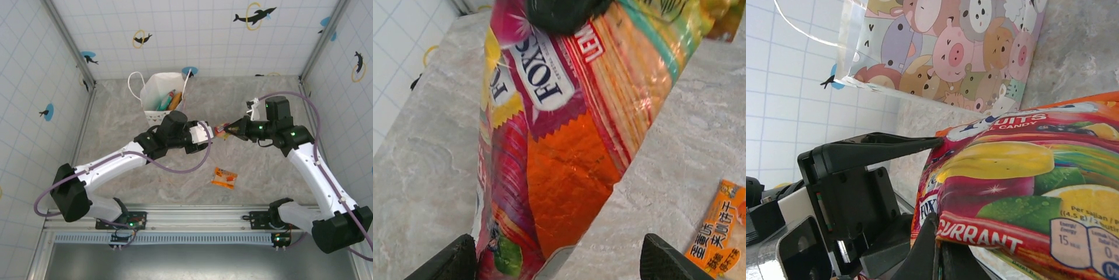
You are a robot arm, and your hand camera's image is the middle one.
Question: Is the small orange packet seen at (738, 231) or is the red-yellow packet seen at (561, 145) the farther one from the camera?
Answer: small orange packet

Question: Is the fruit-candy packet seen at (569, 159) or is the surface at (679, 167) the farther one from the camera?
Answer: surface at (679, 167)

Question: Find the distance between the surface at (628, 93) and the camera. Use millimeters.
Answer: 69

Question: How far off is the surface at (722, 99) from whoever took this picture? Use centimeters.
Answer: 34.2

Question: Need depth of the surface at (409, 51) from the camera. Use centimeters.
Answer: 62.5

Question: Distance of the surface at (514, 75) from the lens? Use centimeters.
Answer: 8.1

